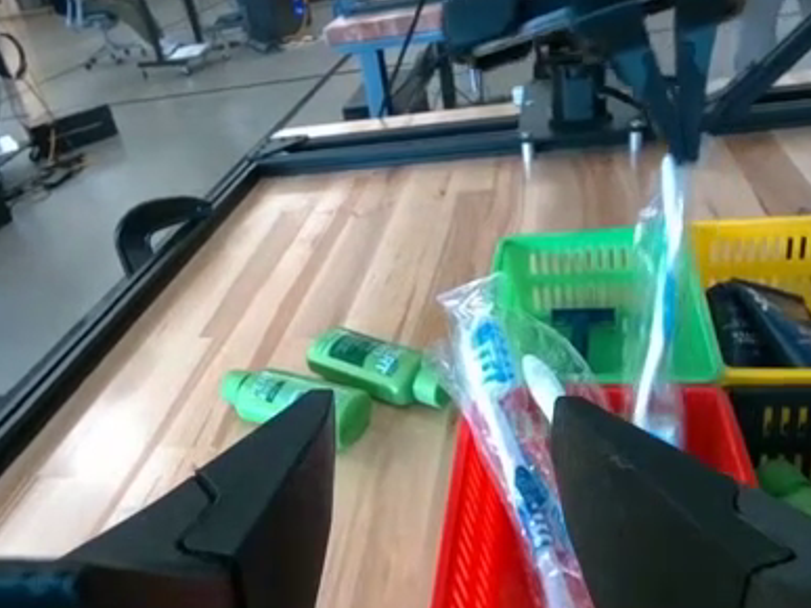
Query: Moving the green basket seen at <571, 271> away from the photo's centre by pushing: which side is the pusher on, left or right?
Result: Left.
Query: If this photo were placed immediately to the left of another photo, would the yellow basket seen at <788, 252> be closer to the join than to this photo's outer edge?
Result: Yes.
